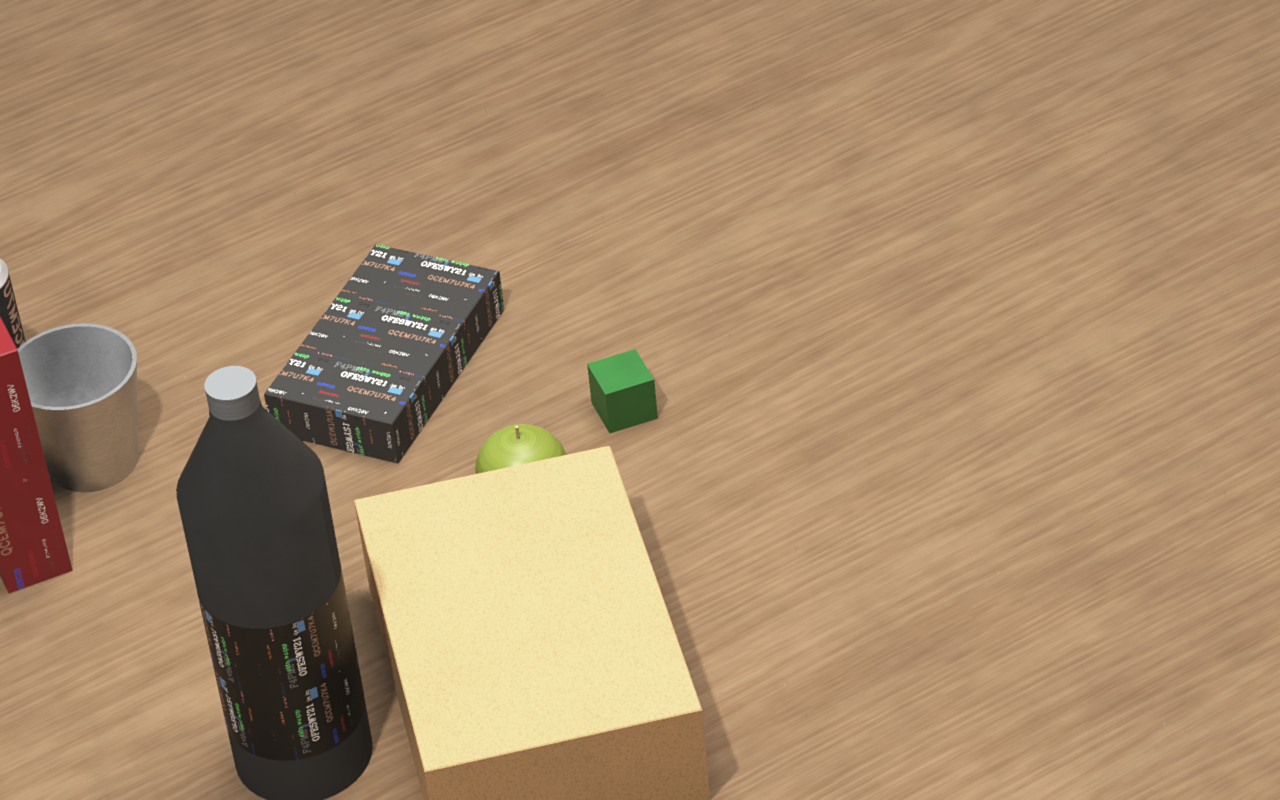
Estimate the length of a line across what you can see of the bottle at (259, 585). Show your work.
Real span ≈ 8.6 cm
Opposite edges: (198, 597), (341, 571)
Apparent span = √((341 − 198)² + (597 − 571)²) = 145 px
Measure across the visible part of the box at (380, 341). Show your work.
Real span ≈ 10.9 cm
Opposite edges: (329, 306), (449, 389)
Apparent span = √((449 − 329)² + (389 − 306)²) = 146 px
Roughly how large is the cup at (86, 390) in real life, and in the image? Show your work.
Real span ≈ 11.5 cm
Opposite edges: (70, 325), (110, 486)
Apparent span = √((110 − 70)² + (486 − 325)²) = 166 px
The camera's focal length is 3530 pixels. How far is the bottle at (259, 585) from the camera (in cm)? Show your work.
Depth = focal length × real span ÷ apparent span = 3530 × 8.6 ÷ 145 = 209.4 cm
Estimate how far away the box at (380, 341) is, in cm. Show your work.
Depth = focal length × real span ÷ apparent span = 3530 × 10.9 ÷ 146 = 263.5 cm
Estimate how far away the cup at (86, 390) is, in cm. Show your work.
Depth = focal length × real span ÷ apparent span = 3530 × 11.5 ÷ 166 = 244.5 cm
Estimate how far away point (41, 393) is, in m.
2.452
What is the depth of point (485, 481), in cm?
230.0
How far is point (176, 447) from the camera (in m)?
2.472
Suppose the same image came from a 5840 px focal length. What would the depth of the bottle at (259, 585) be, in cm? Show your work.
Depth = focal length × real span ÷ apparent span = 5840 × 8.6 ÷ 145 = 346.4 cm
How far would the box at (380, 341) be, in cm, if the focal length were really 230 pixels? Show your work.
Depth = focal length × real span ÷ apparent span = 230 × 10.9 ÷ 146 = 17.2 cm
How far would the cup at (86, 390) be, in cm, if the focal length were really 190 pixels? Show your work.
Depth = focal length × real span ÷ apparent span = 190 × 11.5 ÷ 166 = 13.2 cm
